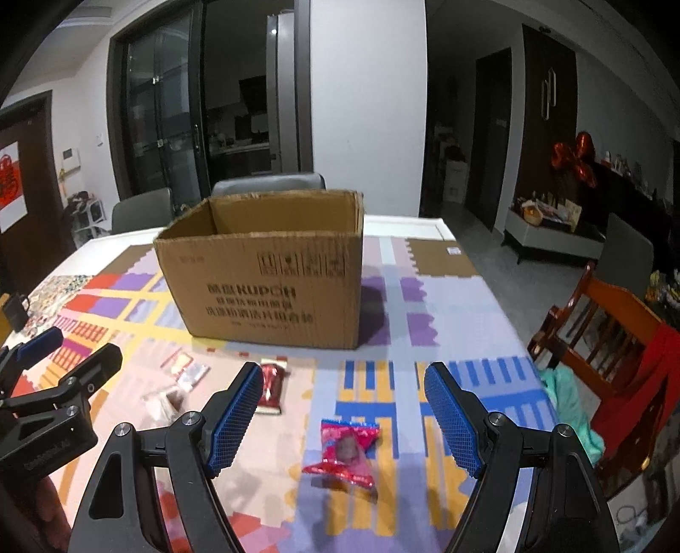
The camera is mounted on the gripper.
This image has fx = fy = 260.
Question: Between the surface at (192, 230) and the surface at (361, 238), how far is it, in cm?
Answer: 24.1 centimeters

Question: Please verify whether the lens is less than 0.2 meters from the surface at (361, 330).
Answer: no

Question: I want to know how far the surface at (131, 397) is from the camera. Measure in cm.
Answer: 22.9 centimeters

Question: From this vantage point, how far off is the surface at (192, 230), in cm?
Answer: 30.7 centimeters

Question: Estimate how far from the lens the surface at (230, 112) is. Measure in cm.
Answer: 279.2 centimeters

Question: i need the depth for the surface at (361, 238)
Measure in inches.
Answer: 8.6 inches

